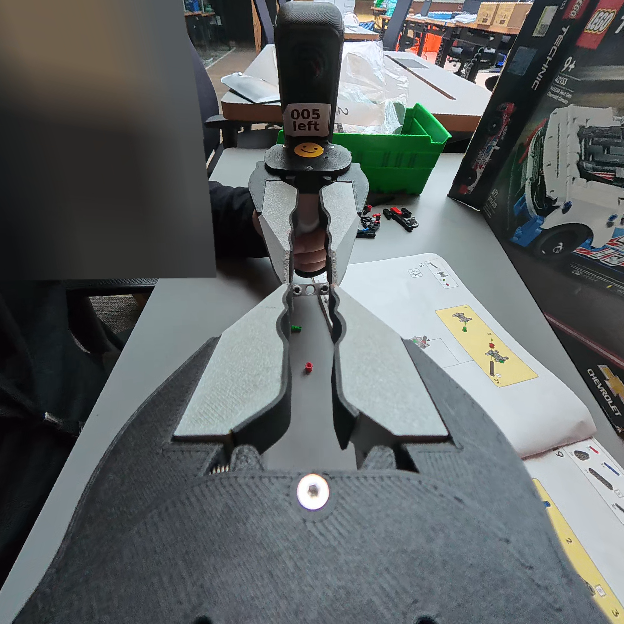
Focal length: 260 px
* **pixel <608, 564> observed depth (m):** 0.176
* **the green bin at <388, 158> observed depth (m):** 0.453
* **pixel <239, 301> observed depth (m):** 0.323
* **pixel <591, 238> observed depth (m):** 0.277
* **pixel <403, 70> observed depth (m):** 1.007
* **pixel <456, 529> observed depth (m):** 0.045
